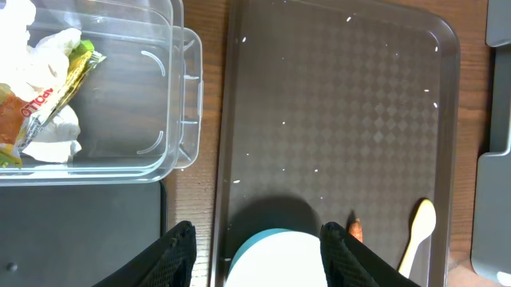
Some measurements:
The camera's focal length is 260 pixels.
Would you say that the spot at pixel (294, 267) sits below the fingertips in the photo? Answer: yes
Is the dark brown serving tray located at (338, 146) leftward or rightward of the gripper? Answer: right
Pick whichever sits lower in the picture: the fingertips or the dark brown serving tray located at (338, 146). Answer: the fingertips
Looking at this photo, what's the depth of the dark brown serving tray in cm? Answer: 30.8 cm
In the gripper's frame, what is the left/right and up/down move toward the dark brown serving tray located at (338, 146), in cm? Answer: right: 9.6 cm / down: 6.6 cm
